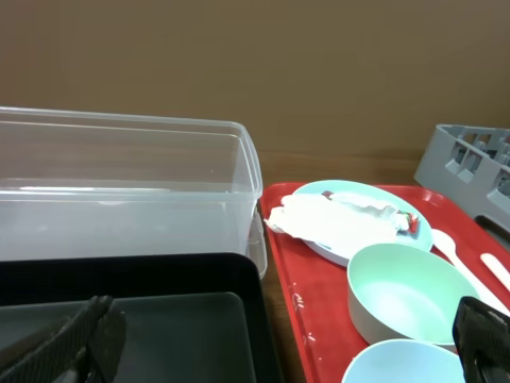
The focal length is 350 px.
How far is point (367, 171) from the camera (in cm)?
61.9
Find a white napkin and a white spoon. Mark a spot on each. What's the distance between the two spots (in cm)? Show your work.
White napkin: at (349, 222), depth ≈ 45.8 cm
White spoon: at (443, 243), depth ≈ 44.2 cm
Offset across the image ≈ 12.2 cm
Depth offset = 45.8 − 44.2 = 1.6 cm
Straight-line distance = √(offset across the image² + depth offset²) = √(12.2² + 1.6²) = 12.3 cm
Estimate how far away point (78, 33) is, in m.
0.485
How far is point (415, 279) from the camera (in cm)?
35.0
